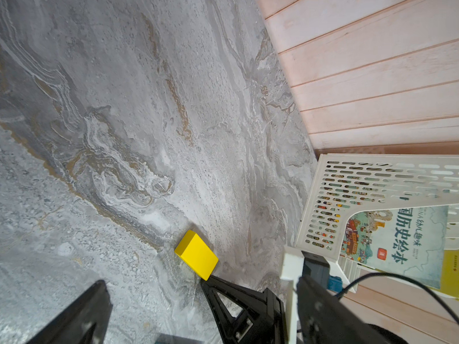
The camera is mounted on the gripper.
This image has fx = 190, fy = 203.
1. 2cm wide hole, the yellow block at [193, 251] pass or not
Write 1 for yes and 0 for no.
0
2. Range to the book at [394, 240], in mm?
Roughly 398mm
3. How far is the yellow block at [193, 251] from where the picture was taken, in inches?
Roughly 8.9in
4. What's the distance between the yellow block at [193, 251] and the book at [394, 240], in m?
Roughly 0.445m
